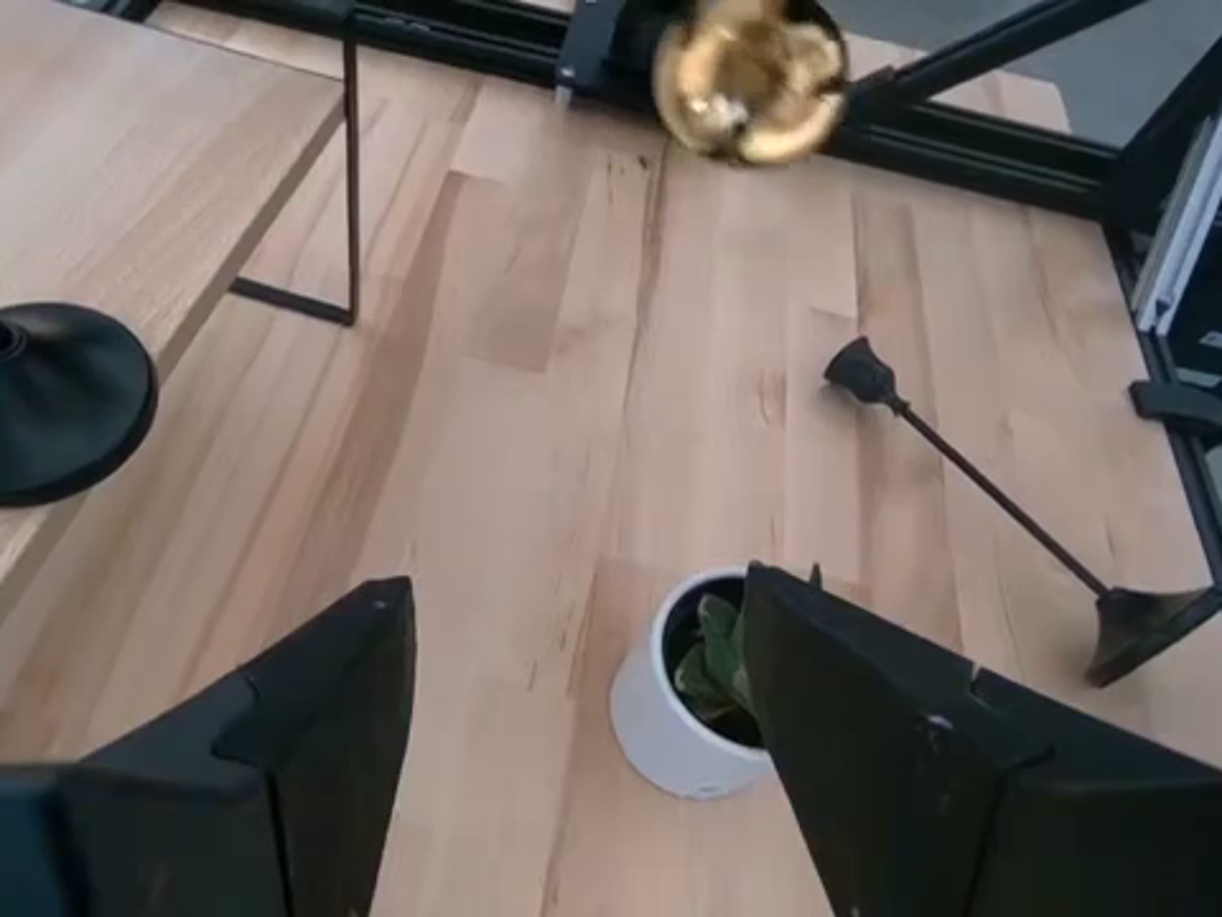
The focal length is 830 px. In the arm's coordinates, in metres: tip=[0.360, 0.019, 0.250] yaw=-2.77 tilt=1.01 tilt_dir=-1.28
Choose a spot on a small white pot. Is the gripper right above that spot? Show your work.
Small white pot: pixel (688, 760)
Going straight down, the gripper lands: below the picture
Offset right in the picture ≈ 0.083 m
Offset up in the picture ≈ 0.049 m
Picture right, in the arm's axes = (cos(yaw), sin(yaw)) = (cos(-2.77), sin(-2.77)) = (-0.932, -0.363)
Picture up, in the arm's axes = (-sin(yaw), cos(yaw)) = (0.363, -0.932)
Move = offset right · picture right + offset up · picture up = 0.083 · (-0.932, -0.363) + 0.049 · (0.363, -0.932) = (-0.060, -0.076) m
New position = tip + move = (0.360, 0.019) + (-0.060, -0.076) = (0.300, -0.057) m
Length of the move = √((-0.060)² + (-0.076)²) = 0.097 m
Lined up (within 0.02 m)? 0.097 ≥ 0.02, so no
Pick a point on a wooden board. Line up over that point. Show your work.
Wooden board: pixel (115, 141)
Going straight down, the gripper lands: below the picture
Offset right in the picture ≈ -0.148 m
Offset up in the picture ≈ 0.227 m
Picture right, in the arm's axes = (cos(yaw), sin(yaw)) = (cos(-2.77), sin(-2.77)) = (-0.932, -0.363)
Picture up, in the arm's axes = (-sin(yaw), cos(yaw)) = (0.363, -0.932)
Move = offset right · picture right + offset up · picture up = -0.148 · (-0.932, -0.363) + 0.227 · (0.363, -0.932) = (0.220, -0.158) m
New position = tip + move = (0.360, 0.019) + (0.220, -0.158) = (0.580, -0.139) m
Length of the move = √(0.220² + (-0.158)²) = 0.271 m
Lined up already (within 0.02 m)? 0.271 ≥ 0.02, so no
